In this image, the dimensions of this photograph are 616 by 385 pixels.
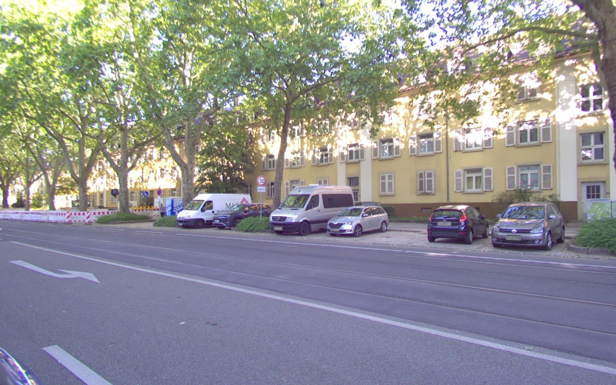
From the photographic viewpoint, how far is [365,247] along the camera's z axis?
12746 mm

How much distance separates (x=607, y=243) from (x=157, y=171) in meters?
52.4

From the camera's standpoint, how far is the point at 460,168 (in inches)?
1038

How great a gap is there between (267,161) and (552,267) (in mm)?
33282

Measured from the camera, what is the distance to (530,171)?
23.7m

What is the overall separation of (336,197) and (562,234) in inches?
428

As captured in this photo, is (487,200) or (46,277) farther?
(487,200)

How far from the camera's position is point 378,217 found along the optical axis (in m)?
19.0

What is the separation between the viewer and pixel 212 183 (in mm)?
37393

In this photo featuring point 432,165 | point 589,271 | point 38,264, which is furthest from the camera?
point 432,165

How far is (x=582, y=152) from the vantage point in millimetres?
21894

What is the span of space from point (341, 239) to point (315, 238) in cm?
138

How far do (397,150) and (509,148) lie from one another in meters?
8.17

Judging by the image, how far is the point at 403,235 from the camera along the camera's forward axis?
59.5ft

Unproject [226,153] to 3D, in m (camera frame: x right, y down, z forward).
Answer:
(-8.47, -3.99, 37.97)

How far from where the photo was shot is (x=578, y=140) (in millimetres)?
21861

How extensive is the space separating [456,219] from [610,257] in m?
4.72

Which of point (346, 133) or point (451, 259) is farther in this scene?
point (346, 133)

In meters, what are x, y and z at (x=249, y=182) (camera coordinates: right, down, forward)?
(-6.55, -1.10, 40.92)

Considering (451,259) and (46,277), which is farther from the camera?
(451,259)

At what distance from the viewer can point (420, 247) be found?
45.2 feet

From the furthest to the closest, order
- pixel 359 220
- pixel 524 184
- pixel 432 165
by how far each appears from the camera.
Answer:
pixel 432 165, pixel 524 184, pixel 359 220

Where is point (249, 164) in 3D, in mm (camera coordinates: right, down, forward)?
(-6465, -3057, 40242)
